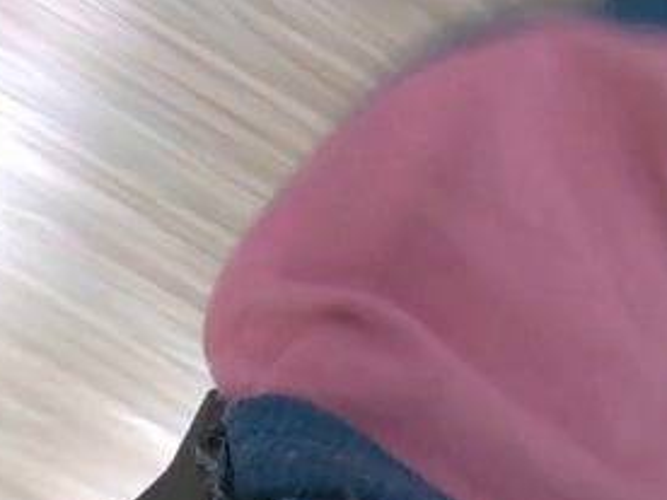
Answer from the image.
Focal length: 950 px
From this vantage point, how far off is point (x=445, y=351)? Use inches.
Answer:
7.4 in
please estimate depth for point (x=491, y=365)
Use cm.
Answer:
19.3 cm
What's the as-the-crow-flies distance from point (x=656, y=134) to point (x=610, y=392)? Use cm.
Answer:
5.2 cm
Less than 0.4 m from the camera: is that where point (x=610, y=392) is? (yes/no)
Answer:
Yes
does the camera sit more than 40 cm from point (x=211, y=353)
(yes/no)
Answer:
No
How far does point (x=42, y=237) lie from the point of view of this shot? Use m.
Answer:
0.194 m
